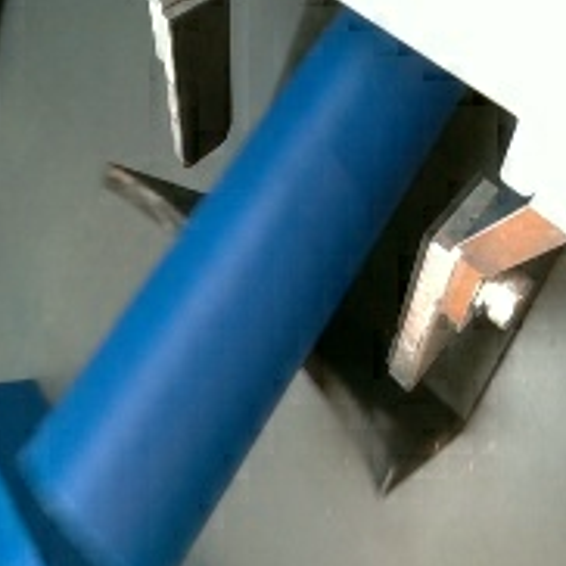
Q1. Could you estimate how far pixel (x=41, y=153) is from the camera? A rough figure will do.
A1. 0.32 m

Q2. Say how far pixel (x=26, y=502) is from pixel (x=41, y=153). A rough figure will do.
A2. 0.17 m

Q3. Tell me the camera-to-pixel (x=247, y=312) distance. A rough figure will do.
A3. 0.11 m

